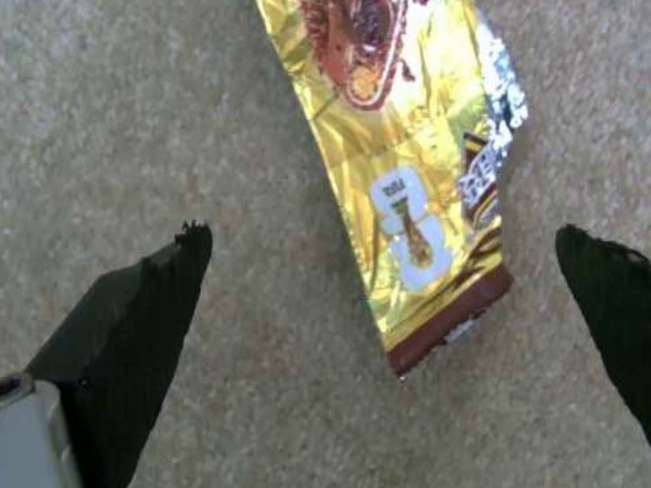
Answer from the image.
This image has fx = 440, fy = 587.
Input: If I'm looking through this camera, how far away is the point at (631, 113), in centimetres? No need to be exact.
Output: About 16 cm.
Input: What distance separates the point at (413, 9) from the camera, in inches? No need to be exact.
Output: Depth: 6 in.
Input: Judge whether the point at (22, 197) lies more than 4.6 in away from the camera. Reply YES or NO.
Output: YES
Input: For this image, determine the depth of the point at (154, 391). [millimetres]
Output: Close to 95 mm.
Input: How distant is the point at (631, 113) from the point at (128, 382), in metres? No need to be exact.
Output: 0.18 m or so.
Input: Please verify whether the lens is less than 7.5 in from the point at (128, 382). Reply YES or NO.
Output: YES
